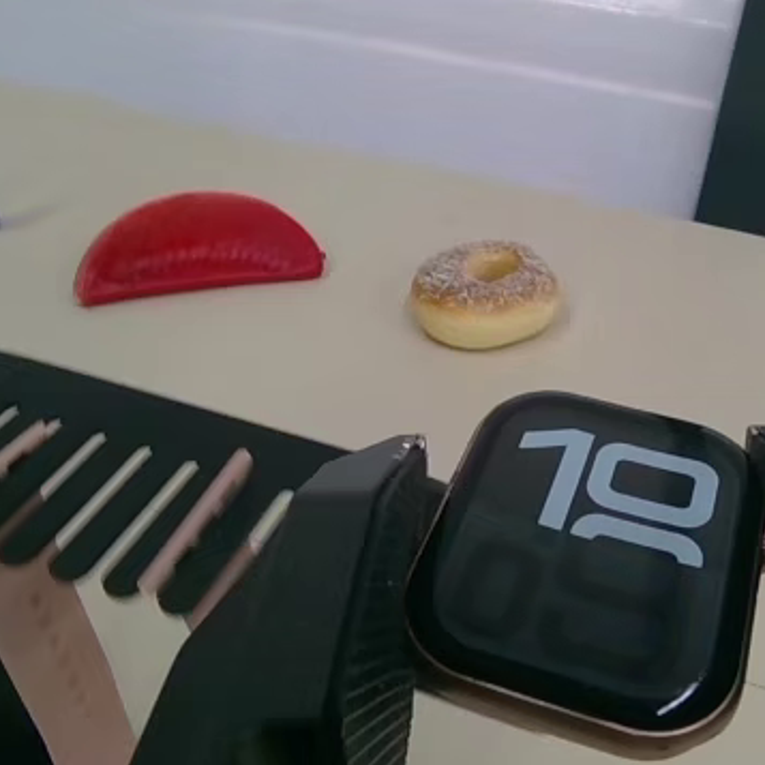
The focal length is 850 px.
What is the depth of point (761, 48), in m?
0.675
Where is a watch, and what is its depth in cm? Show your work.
Position in the image: (588, 556)
Edge pixels: (435, 526), (755, 606)
Size in the image = sqrt((755 - 435)**2 + (606 - 526)**2) = 330 px
Physical size ~ 3.5 cm
Depth = focal length * physical size / size in the image = 850 * 3.5 / 330 = 9.0 cm
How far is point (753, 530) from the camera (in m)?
0.094
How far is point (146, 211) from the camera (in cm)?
49.3
